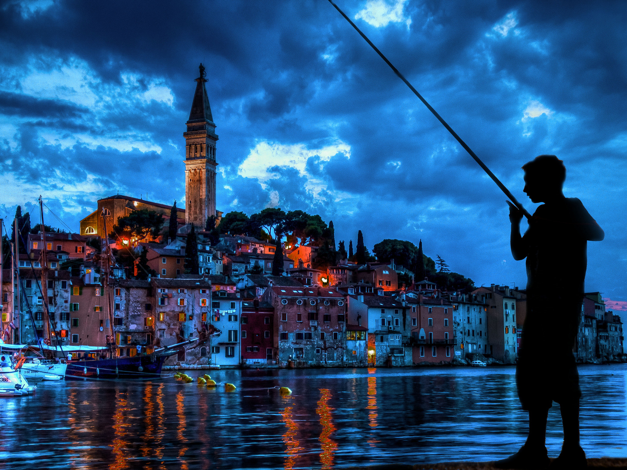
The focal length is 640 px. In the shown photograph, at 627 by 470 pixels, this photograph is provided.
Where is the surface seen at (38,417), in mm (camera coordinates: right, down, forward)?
(-8382, 5592, 19445)

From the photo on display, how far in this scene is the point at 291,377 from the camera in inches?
2070

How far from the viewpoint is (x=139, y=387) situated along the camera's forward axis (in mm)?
41062

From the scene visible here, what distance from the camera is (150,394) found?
3210cm

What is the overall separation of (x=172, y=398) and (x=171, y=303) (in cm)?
4460

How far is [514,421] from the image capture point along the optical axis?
15763 mm

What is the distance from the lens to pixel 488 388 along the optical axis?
1391 inches

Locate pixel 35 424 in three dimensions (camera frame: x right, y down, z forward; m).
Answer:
(-7.48, 5.09, 17.10)

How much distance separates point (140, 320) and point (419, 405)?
5432 centimetres

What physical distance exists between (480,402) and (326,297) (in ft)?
181

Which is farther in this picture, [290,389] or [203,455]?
[290,389]

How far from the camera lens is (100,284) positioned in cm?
7075

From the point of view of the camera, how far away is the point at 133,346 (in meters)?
69.6

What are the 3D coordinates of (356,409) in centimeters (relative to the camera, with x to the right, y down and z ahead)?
(144, 585, 2138)

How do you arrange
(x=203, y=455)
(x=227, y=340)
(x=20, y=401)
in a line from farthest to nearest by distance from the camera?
(x=227, y=340), (x=20, y=401), (x=203, y=455)

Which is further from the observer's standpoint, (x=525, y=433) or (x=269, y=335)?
(x=269, y=335)

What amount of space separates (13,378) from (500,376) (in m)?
39.2

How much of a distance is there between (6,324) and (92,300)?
35.4 ft

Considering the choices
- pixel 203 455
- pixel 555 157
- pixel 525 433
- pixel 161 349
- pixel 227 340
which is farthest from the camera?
pixel 227 340

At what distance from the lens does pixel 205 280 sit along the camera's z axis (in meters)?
76.0

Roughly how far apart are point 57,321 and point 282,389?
44603mm

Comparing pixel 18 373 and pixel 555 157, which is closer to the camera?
pixel 555 157

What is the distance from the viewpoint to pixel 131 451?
10671 mm
